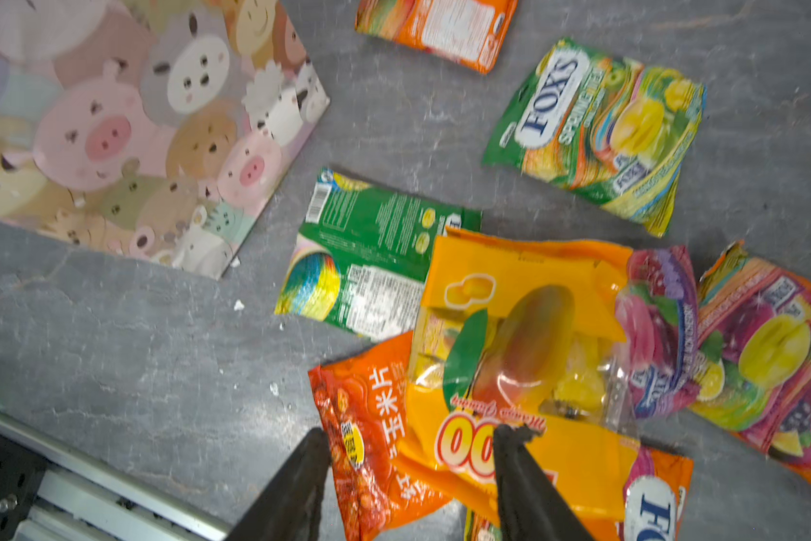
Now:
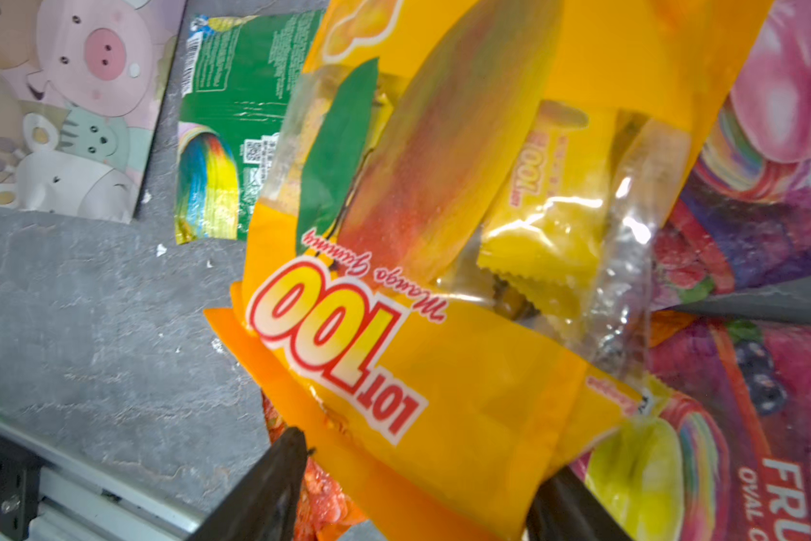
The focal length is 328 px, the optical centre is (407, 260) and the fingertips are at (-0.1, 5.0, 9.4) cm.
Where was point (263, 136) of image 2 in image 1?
[363, 266]
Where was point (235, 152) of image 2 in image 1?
[343, 271]
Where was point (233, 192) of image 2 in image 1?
[334, 294]
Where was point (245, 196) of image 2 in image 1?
[342, 298]
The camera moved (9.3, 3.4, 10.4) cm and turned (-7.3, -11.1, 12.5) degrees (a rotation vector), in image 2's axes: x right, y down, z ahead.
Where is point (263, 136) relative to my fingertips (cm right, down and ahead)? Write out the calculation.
Match in image 1: (363, 266)
Lens distortion: small
Without the rotation = (363, 266) rotated by (7.3, 11.1, -12.5) degrees = (424, 227)
Disparity in x = 424 - 263 = 161 px
Pixels from centre = 424 - 407 = 17 px
Depth = (focal length * move right - pixels from centre * move ahead) / disparity = (328 * 9.3 - 17 * 10.4) / 161 = (3050.4 - 176.8) / 161 = 2873.6 / 161 = 17.8 cm
Right of the camera: about -7.9 cm
Down from the camera: about -6.3 cm
From the fingertips = (right, down, depth) - fingertips = (-7.9, -6.3, 17.8) - (-0.1, 5.0, 9.4) = (-7.8, -11.3, 8.4) cm
Would closing now pinch that exact spot? no
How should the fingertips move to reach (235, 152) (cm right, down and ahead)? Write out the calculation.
Match in image 1: (343, 271)
Lens distortion: small
Without the rotation = (343, 271) rotated by (7.3, 11.1, -12.5) degrees = (406, 236)
Disparity in x = 406 - 235 = 171 px
Pixels from centre = 406 - 407 = -1 px
Depth = (focal length * move right - pixels from centre * move ahead) / disparity = (328 * 9.3 - (-1) * 10.4) / 171 = (3050.4 - (-10.4)) / 171 = 3060.8 / 171 = 17.9 cm
Right of the camera: about -9.4 cm
Down from the camera: about -5.5 cm
From the fingertips = (right, down, depth) - fingertips = (-9.4, -5.5, 17.9) - (-0.1, 5.0, 9.4) = (-9.3, -10.5, 8.5) cm
Would closing now pinch that exact spot? no
